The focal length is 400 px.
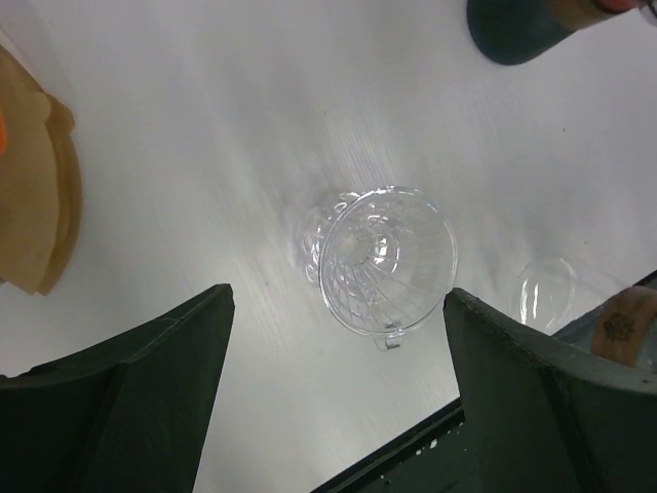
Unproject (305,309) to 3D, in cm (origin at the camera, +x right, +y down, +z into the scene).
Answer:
(-2.5, 5.4, 34.8)

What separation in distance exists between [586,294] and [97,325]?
49.2 centimetres

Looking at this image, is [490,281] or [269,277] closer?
[269,277]

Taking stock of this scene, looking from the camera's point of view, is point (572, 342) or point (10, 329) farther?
point (572, 342)

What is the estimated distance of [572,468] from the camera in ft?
0.224

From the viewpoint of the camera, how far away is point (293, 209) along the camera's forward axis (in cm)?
32.9

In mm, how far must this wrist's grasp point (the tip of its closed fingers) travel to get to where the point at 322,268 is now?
195

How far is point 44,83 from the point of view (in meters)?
0.263

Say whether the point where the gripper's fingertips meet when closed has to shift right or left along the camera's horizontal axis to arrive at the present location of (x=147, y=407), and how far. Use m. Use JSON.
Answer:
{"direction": "left", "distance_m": 0.041}

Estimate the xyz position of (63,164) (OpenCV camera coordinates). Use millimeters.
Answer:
(-178, -54, 261)

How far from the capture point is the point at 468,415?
0.402ft

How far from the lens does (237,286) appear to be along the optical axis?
0.326 meters

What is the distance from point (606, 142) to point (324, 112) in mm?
313

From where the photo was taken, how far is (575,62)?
0.392 m

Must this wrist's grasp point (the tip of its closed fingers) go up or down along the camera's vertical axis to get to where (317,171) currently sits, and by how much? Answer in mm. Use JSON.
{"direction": "up", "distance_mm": 82}

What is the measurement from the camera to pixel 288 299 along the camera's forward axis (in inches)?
13.44

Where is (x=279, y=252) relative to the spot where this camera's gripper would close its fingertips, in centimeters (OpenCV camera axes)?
(-4.6, -1.5, 18.3)

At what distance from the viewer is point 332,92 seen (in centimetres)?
32.3

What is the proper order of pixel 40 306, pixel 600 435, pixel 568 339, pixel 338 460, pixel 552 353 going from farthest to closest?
1. pixel 568 339
2. pixel 338 460
3. pixel 40 306
4. pixel 552 353
5. pixel 600 435

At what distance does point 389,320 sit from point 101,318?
0.789 ft

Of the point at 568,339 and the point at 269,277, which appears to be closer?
the point at 269,277

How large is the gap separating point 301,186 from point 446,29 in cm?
18.7

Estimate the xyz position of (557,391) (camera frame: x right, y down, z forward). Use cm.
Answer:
(4.0, 2.6, 7.1)

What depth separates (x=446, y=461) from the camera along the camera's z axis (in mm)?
424

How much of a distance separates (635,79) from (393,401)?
42.1 centimetres

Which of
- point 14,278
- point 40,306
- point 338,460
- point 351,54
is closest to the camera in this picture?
point 14,278

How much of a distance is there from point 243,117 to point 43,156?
0.437 feet
